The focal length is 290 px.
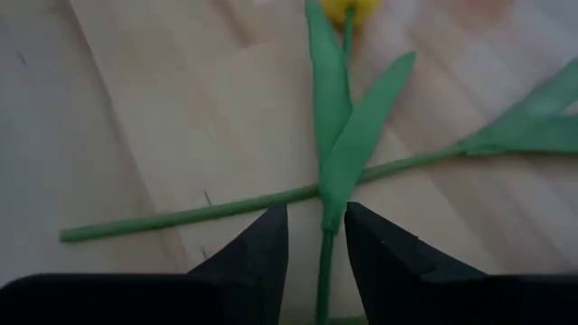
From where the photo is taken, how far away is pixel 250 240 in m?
0.073

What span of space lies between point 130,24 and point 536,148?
0.217m

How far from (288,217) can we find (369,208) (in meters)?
0.036

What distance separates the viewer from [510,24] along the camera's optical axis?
0.593 ft

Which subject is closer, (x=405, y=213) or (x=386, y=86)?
(x=405, y=213)

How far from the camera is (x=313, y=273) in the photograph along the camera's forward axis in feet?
0.380

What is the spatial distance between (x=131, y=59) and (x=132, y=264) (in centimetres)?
10.6

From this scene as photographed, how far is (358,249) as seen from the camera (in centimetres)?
9.1

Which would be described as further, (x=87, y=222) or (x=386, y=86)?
(x=386, y=86)

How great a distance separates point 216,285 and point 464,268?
5.3cm

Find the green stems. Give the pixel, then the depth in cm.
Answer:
(326, 171), 12.6 cm

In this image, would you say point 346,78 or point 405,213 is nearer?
point 405,213

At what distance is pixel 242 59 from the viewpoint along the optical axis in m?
0.158

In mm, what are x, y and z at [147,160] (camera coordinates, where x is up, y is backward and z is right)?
(2, -132, -65)

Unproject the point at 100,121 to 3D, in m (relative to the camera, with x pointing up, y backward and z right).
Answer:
(0.020, -0.138, -0.091)

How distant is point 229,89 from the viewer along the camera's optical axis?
15.0 centimetres

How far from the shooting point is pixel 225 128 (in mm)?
140

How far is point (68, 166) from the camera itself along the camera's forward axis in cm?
12.8
